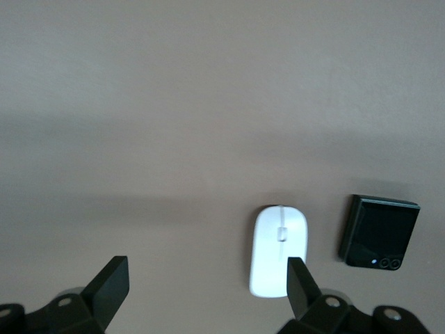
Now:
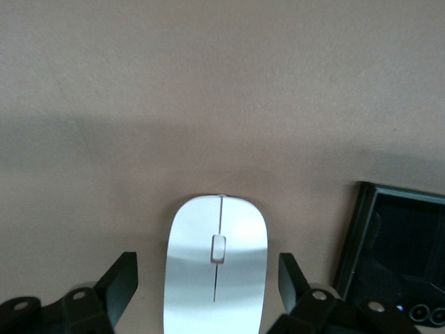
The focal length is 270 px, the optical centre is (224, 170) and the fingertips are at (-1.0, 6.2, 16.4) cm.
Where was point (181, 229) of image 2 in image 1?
[261, 224]
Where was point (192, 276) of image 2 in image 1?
[267, 248]
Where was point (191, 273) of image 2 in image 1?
[266, 247]
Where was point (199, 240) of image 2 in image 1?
[271, 229]
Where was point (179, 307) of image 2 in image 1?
[261, 265]
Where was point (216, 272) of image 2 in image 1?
[280, 246]
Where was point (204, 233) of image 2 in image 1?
[274, 225]
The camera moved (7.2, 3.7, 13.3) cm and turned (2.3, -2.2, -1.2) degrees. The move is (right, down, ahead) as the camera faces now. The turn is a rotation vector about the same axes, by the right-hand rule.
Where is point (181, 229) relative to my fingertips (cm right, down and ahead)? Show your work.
In image 1: (261, 224)
Lens distortion: small
Corrected for the turn = (261, 224) rotated by (-2.3, 2.2, 1.2) degrees = (271, 237)
Disparity in x = 271 - 181 = 90 px
Pixels from centre = 271 - 224 = 47 px
Depth = (focal length · move right - pixels from centre · move ahead) / disparity = (270 · 7.2 - 47 · 13.3) / 90 = (1944 - 625.1) / 90 = 1318.9 / 90 = 14.7 cm
Right of the camera = (x - centre x) · depth / focal length = (181 - 224) · 14.7 / 270 = -2.3 cm
Down from the camera = (y - centre y) · depth / focal length = (229 - 170) · 14.7 / 270 = 3.2 cm
Offset = (right, down, depth) - fingertips = (-2.3, 3.2, 14.7) - (-1.0, 6.2, 16.4) = (-1.3, -3.0, -1.7) cm
Between the fingers? no
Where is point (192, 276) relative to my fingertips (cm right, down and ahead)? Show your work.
In image 1: (267, 248)
Lens distortion: small
Corrected for the turn = (267, 248) rotated by (-2.3, 2.2, 1.2) degrees = (277, 261)
Disparity in x = 277 - 192 = 85 px
Pixels from centre = 277 - 224 = 53 px
Depth = (focal length · move right - pixels from centre · move ahead) / disparity = (270 · 7.2 - 53 · 13.3) / 85 = (1944 - 704.9) / 85 = 1239.1 / 85 = 14.6 cm
Right of the camera = (x - centre x) · depth / focal length = (192 - 224) · 14.6 / 270 = -1.7 cm
Down from the camera = (y - centre y) · depth / focal length = (276 - 170) · 14.6 / 270 = 5.7 cm
Offset = (right, down, depth) - fingertips = (-1.7, 5.7, 14.6) - (-1.0, 6.2, 16.4) = (-0.7, -0.5, -1.8) cm
Between the fingers? yes
